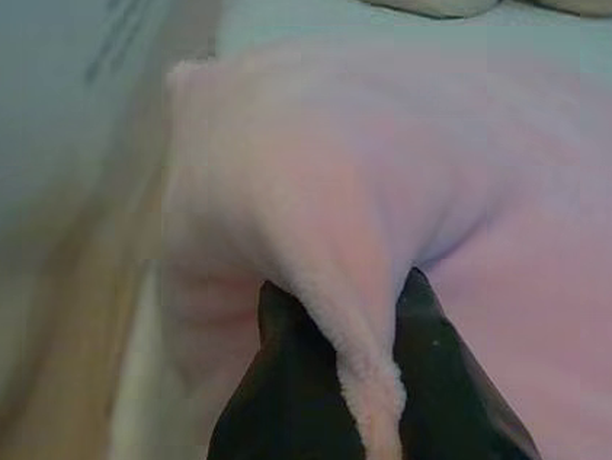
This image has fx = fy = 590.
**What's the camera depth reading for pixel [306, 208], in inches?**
approx. 3.0 in

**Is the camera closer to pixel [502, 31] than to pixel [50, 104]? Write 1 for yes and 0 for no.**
0

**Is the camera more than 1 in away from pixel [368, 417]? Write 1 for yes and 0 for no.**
1

